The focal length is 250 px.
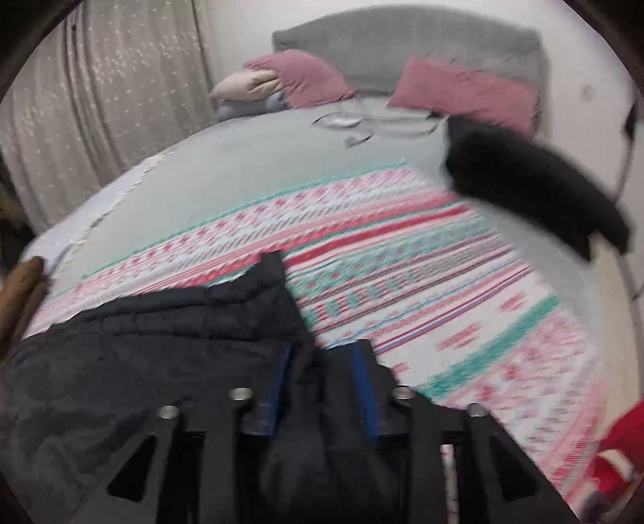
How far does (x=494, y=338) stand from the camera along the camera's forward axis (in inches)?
5.31

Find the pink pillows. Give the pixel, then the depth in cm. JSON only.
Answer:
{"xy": [463, 93], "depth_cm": 63.2}

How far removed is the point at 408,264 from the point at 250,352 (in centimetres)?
13.6

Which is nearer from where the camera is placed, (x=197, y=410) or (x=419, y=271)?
(x=197, y=410)

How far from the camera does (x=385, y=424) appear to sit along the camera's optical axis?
6.8 centimetres

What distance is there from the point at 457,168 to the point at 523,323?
0.713ft

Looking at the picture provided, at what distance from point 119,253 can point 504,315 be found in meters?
0.46

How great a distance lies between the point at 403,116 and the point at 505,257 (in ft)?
2.19

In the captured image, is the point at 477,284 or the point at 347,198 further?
the point at 347,198

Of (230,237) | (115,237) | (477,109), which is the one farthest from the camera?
(477,109)

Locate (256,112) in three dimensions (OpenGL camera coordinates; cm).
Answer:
(-34.8, 88.7, -103.7)

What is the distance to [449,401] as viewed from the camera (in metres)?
0.11

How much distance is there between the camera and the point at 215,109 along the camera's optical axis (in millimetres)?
1619

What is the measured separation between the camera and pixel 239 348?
0.15m

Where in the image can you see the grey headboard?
[403, 44]

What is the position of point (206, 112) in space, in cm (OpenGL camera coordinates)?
(-98.9, 145.4, -157.1)

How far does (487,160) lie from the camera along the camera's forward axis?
228mm

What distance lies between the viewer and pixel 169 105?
1284 millimetres

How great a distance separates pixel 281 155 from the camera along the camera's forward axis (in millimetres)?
437

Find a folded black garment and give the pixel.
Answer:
(531, 186)
